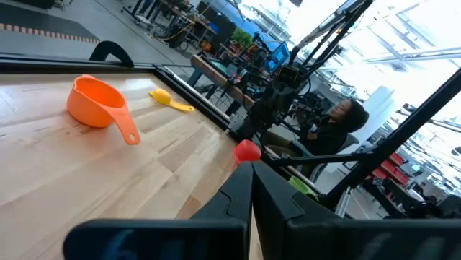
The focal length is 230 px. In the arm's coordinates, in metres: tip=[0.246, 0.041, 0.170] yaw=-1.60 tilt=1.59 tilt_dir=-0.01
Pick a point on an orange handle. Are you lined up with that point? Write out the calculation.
Orange handle: pixel (119, 114)
Spot straight below the gripper: below the picture
Offset right in the picture ≈ -0.127 m
Offset up in the picture ≈ 0.243 m
Picture right, in the arm's axes = (cos(yaw), sin(yaw)) = (cos(-1.60), sin(-1.60)) = (-0.029, -1.000)
Picture up, in the arm's axes = (-sin(yaw), cos(yaw)) = (1.000, -0.029)
Move = offset right × picture right + offset up × picture up = -0.127 × (-0.029, -1.000) + 0.243 × (1.000, -0.029) = (0.247, 0.120) m
New position = tip + move = (0.246, 0.041) + (0.247, 0.120) = (0.493, 0.161) m
Length of the move = √(0.247² + 0.120²) = 0.275 m
Lined up (within 0.02 m)? 0.275 ≥ 0.02, so no
